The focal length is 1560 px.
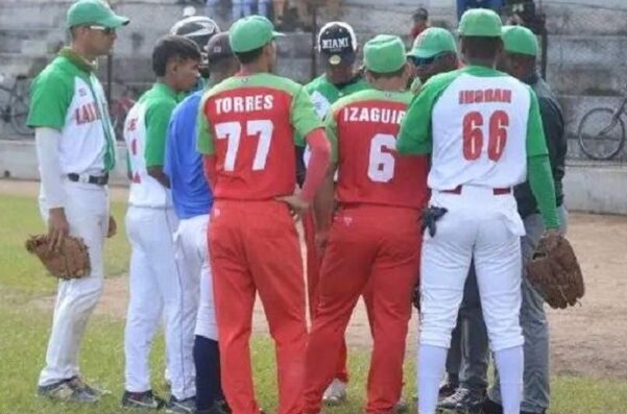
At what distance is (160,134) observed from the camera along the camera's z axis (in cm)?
847

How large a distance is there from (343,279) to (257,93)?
1.12 m

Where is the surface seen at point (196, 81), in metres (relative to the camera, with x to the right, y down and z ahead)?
(-0.65, -0.70, 8.75)

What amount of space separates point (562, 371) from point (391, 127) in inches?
111

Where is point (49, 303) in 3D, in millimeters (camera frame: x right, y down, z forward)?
(-2140, 787, 12653)

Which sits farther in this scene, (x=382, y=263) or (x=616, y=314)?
(x=616, y=314)

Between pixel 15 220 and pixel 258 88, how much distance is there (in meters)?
12.2

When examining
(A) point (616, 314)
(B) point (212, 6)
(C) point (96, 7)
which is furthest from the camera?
(B) point (212, 6)

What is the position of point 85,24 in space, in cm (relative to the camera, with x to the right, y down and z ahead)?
(-129, -103, 882)

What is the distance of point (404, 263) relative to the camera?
7.97 m

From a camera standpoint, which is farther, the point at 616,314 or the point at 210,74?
the point at 616,314

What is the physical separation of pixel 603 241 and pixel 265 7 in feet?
38.2

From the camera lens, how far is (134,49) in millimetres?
29182

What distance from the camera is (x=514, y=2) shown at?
24.2 metres

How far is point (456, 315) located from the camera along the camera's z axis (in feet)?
24.9

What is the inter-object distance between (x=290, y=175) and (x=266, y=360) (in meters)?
2.58

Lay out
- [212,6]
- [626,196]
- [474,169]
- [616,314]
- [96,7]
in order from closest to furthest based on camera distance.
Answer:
[474,169] → [96,7] → [616,314] → [626,196] → [212,6]

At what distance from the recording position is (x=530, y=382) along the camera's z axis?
817cm

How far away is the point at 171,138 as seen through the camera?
8261 mm

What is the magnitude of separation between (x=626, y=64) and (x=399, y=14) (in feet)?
16.1

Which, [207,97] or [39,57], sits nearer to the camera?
[207,97]

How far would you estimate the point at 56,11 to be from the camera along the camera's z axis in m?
31.9

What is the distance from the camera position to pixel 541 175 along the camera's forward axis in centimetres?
755
